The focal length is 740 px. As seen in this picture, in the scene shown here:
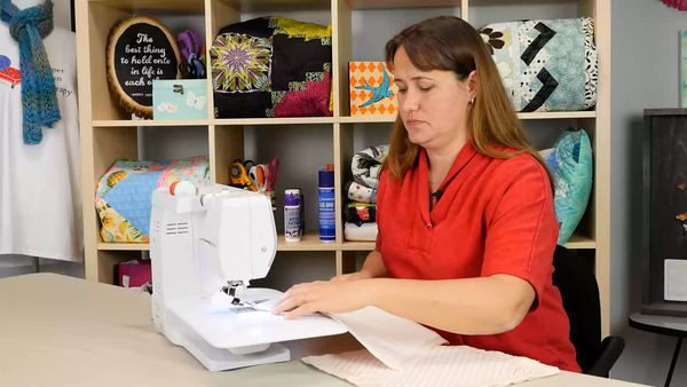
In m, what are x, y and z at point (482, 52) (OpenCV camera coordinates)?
(0.31, -0.31, 1.64)

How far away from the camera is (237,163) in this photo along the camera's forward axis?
2842 mm

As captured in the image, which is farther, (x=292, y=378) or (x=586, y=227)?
(x=586, y=227)

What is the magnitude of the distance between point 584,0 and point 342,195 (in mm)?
1149

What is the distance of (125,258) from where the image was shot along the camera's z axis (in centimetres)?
309

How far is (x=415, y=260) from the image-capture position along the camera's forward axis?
5.57 feet

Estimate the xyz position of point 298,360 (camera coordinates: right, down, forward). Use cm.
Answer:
(-8, 31, 137)

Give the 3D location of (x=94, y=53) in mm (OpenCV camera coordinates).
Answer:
(-955, -538, 2828)

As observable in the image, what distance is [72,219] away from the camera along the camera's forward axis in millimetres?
2990

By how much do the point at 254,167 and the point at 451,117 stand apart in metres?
1.30

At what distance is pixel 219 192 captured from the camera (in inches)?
58.6

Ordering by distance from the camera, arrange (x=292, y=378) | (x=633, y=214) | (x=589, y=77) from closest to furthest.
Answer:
1. (x=292, y=378)
2. (x=589, y=77)
3. (x=633, y=214)

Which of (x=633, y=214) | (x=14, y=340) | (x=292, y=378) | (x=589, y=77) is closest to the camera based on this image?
(x=292, y=378)

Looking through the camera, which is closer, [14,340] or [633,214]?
[14,340]

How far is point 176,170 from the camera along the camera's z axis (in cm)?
285

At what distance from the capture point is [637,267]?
3.00 meters

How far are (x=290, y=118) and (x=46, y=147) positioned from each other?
101 cm

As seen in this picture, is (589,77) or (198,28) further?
(198,28)

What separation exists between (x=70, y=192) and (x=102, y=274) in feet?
1.18

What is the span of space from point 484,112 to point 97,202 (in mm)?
1730

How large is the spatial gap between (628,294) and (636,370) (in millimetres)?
317

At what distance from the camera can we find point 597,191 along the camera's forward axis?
254cm

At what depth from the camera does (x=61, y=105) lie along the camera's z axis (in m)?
2.97
